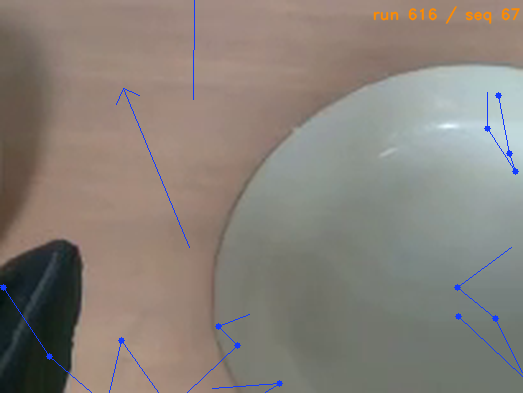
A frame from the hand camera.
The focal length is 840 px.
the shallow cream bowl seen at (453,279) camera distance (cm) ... 27.5
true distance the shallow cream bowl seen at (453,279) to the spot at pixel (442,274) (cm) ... 0.4
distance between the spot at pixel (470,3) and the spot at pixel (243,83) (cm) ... 10.2
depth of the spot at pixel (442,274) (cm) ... 27.8
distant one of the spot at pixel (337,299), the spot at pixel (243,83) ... spot at pixel (243,83)
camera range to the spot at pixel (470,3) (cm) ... 35.7
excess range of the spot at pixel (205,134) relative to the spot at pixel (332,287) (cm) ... 6.8
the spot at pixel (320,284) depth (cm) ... 29.0
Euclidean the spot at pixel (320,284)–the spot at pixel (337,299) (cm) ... 1.0
